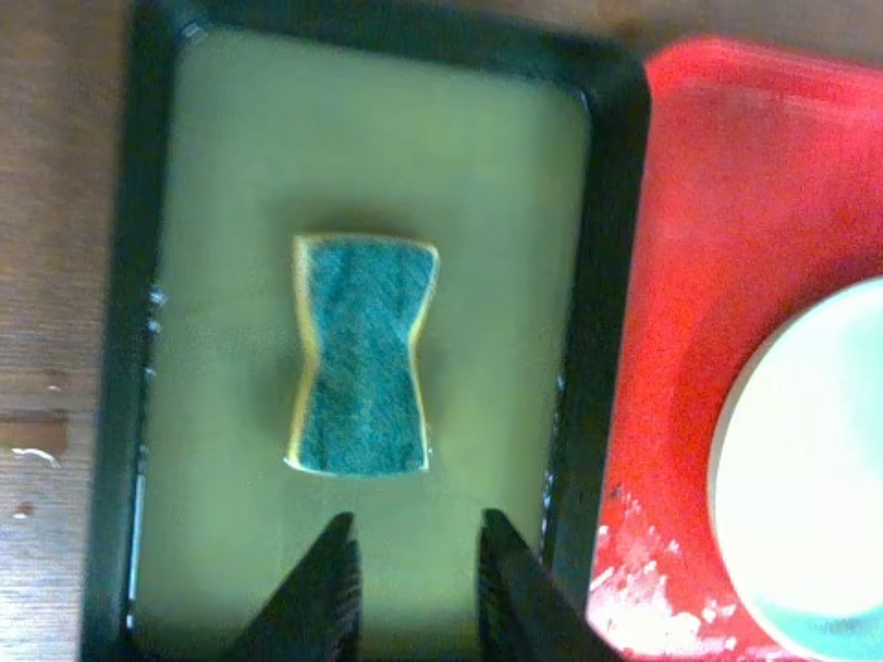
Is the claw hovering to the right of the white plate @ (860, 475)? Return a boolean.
False
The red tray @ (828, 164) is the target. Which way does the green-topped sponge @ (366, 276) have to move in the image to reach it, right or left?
right
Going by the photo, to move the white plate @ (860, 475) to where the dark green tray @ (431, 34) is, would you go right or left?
left
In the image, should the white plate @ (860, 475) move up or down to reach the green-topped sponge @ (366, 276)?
up
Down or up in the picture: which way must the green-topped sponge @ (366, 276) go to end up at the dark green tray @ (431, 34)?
up
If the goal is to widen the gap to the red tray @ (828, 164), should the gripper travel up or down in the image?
down
